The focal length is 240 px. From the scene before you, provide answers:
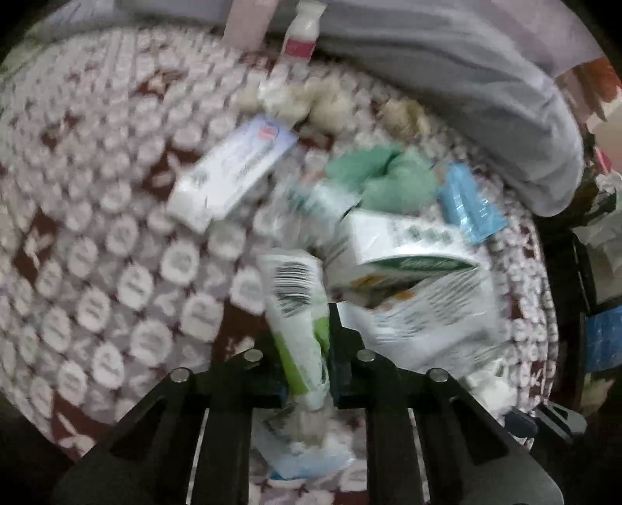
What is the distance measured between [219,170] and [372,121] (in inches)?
8.64

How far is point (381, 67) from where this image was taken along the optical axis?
0.28m

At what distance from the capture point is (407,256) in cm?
13.7

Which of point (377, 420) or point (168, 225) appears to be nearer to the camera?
point (377, 420)

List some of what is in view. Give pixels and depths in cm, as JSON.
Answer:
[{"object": "white-and-green tube", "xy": [298, 310], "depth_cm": 8.1}, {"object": "toothpaste box", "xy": [232, 171], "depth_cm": 16.1}]

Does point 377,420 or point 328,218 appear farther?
point 328,218

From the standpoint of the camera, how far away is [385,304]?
0.15 m

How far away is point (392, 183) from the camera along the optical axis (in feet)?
0.58

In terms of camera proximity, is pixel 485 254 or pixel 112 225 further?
pixel 485 254

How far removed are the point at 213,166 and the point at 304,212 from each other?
0.270ft

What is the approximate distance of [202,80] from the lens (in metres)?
0.21

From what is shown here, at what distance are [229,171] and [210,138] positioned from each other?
0.200 ft

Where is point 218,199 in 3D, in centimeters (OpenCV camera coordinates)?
(-5.9, -3.6, 14.9)

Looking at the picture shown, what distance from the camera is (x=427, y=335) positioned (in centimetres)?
12.2

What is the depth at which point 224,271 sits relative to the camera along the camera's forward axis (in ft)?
0.49

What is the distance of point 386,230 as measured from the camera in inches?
5.53

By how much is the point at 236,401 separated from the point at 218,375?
1.5cm

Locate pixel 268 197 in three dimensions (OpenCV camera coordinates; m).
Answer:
(-0.031, -0.045, 0.185)
